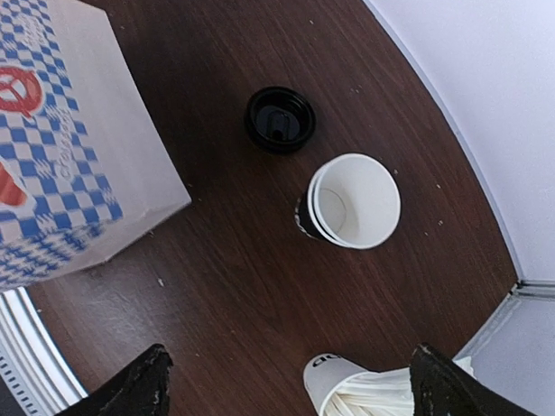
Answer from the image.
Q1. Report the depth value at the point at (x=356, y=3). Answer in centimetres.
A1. 47.1 cm

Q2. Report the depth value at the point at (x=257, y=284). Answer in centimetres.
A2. 37.1 cm

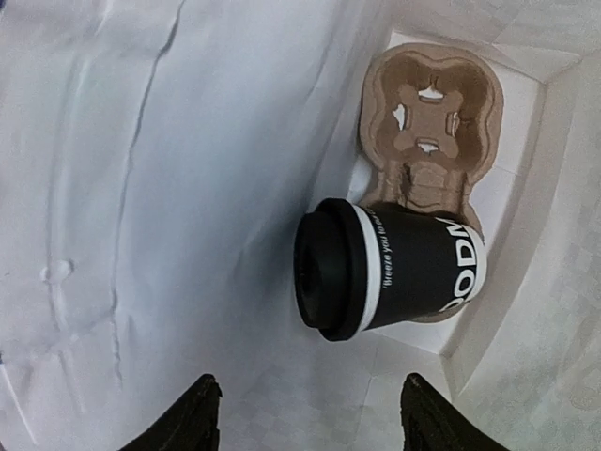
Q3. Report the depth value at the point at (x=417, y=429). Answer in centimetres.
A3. 7.7 cm

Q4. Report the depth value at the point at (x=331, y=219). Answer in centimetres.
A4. 16.6 cm

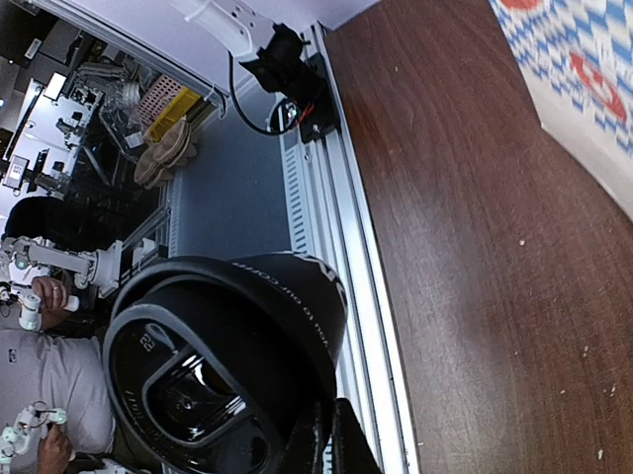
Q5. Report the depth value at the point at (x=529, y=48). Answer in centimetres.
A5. 19.2 cm

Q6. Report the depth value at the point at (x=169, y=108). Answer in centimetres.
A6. 81.9 cm

